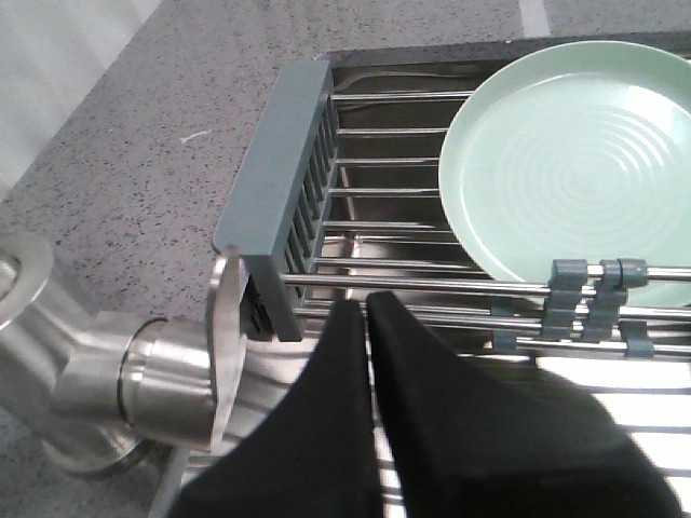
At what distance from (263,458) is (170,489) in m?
0.187

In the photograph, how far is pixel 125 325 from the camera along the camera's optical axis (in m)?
0.189

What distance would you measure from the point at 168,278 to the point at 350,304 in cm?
20.1

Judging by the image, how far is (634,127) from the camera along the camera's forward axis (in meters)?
0.340

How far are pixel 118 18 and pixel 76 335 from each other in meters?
0.337

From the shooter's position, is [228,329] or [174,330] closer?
[228,329]

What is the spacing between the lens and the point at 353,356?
90mm

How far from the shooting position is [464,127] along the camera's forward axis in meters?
0.353

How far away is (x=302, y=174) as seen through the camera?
0.321 metres

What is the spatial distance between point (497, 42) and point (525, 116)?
0.351 feet

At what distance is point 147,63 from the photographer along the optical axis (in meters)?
0.456

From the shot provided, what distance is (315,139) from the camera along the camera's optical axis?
0.353m

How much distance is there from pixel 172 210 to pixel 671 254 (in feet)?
0.967

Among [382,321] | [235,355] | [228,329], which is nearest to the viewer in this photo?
[382,321]

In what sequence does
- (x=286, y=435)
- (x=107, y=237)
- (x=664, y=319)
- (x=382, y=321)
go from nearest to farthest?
(x=286, y=435) → (x=382, y=321) → (x=664, y=319) → (x=107, y=237)

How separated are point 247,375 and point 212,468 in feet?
0.663

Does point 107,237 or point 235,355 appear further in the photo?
point 107,237

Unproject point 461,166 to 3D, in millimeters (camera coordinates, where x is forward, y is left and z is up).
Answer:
(348, -84, 44)

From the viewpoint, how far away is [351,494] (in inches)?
2.01

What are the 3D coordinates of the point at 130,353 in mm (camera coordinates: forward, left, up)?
(189, 72, -43)

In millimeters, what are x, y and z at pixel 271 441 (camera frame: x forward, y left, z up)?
(65, 8, -26)

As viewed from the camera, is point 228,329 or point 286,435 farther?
point 228,329

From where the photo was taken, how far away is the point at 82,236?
1.055 feet
